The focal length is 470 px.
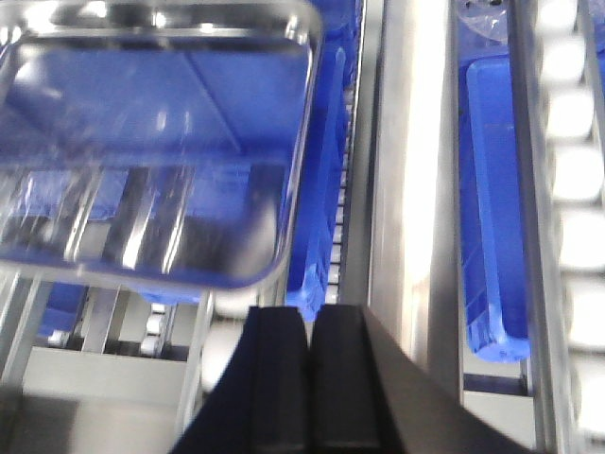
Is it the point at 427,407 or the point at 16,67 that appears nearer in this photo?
the point at 427,407

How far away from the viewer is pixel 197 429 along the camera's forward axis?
7.3 centimetres

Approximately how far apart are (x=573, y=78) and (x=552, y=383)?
0.158 metres

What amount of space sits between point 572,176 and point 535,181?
0.016m

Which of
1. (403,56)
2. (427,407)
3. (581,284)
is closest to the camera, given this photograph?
(427,407)

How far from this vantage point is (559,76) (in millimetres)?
256

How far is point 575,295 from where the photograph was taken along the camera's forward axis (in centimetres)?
22.0

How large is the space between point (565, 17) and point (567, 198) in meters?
0.110

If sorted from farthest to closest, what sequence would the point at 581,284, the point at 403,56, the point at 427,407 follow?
the point at 403,56, the point at 581,284, the point at 427,407

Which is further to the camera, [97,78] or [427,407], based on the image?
[97,78]

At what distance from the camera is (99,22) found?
323mm

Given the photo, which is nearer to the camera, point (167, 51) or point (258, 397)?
point (258, 397)

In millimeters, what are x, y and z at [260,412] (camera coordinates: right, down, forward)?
(-7, 34, 78)

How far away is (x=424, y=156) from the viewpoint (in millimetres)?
246

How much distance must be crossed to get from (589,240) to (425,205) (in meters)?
0.077

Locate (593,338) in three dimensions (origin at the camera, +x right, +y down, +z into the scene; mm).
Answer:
(131, 57, 211)

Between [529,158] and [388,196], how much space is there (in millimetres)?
80

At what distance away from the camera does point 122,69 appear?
0.320 m

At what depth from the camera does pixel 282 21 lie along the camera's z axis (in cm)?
29.3

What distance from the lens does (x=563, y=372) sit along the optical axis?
0.211 m

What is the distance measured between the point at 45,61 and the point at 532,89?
31.1cm

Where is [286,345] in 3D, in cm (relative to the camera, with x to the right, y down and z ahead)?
(-0.3, 2.8, 9.9)

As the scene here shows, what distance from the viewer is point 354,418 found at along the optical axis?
0.080 metres
